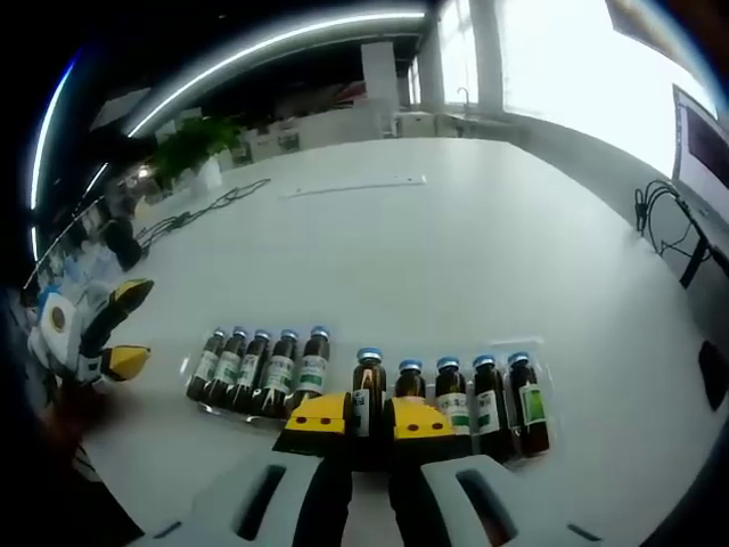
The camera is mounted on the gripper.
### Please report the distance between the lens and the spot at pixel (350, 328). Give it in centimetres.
It's about 19 cm away.

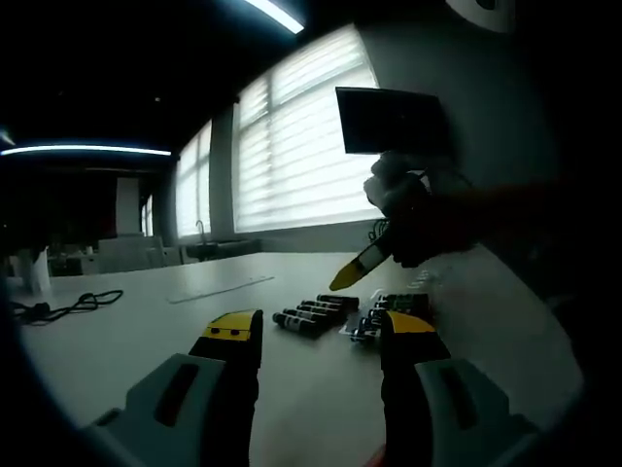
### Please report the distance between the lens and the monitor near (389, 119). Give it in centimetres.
It's about 78 cm away.

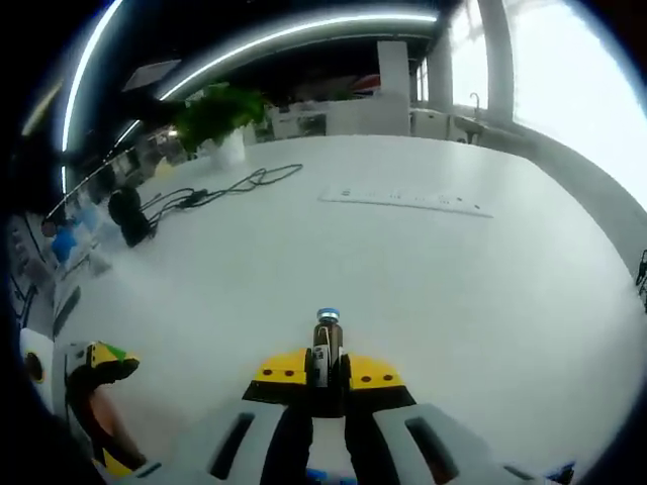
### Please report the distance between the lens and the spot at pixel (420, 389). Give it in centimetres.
It's about 12 cm away.

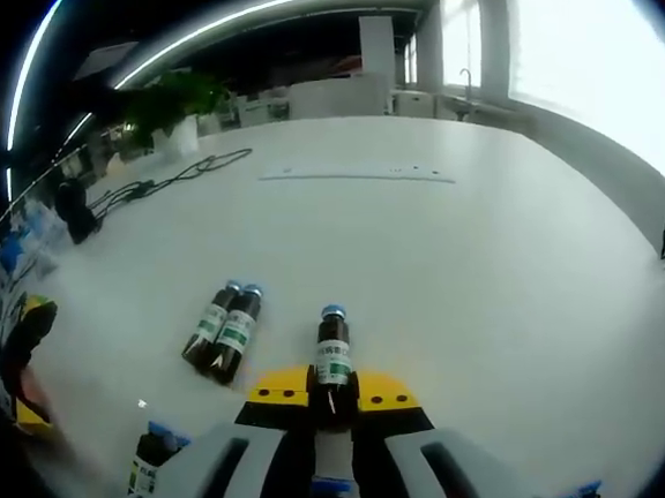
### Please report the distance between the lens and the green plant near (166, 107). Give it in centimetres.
It's about 49 cm away.

